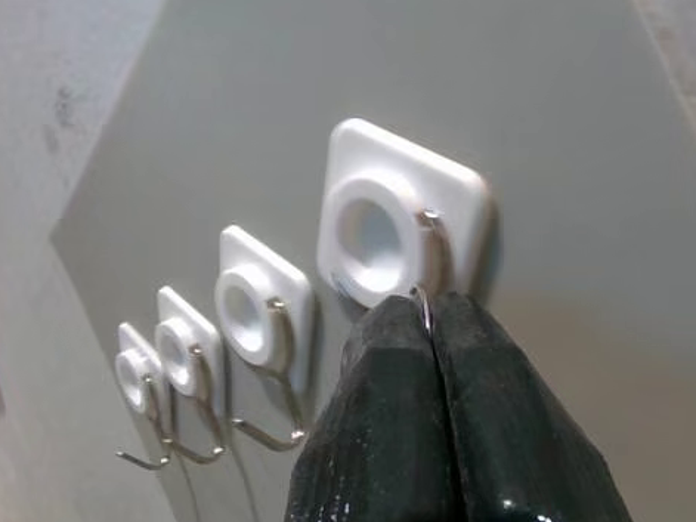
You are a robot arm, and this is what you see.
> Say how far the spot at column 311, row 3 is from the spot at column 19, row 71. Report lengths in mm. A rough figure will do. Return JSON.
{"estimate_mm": 213}
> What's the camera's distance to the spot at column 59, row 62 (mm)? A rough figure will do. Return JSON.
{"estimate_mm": 245}
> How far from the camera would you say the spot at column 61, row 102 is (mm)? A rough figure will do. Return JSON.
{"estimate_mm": 255}
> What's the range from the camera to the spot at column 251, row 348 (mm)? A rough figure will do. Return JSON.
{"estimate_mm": 172}
